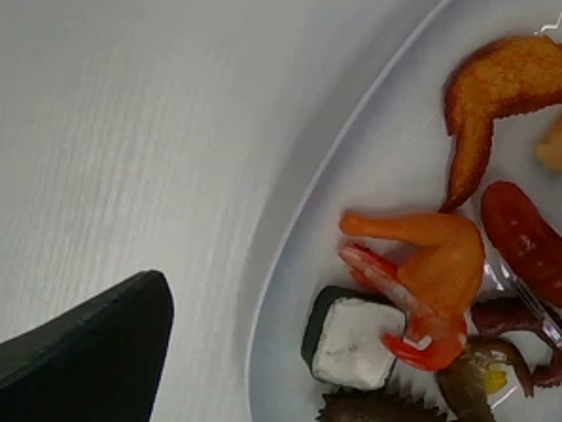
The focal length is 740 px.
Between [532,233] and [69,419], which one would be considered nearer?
[69,419]

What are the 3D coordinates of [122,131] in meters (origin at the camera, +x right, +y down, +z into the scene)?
(-0.072, -0.037, 0.354)

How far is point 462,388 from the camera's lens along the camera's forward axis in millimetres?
361

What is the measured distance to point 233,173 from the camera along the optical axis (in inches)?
14.10

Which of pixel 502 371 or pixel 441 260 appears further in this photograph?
pixel 502 371

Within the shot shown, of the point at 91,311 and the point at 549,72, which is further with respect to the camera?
the point at 549,72

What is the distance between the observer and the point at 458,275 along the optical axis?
1.104 feet

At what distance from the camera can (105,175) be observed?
357 millimetres

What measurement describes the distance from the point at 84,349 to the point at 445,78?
26.6cm

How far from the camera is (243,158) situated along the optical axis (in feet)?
1.171

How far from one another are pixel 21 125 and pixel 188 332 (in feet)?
0.400

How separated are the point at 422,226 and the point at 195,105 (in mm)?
120

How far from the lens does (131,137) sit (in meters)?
0.355

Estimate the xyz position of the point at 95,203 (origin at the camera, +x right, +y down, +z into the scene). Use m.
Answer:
(-0.084, -0.004, 0.359)

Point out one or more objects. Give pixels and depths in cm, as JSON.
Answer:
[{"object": "shrimp", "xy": [424, 265], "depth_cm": 33.9}, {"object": "white oval plate", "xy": [358, 152], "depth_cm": 34.1}, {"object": "white-topped cube", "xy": [354, 345], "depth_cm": 34.0}]

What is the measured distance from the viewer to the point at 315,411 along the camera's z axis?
1.165 feet

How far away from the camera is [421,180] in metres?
0.352

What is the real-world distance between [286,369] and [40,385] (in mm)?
260
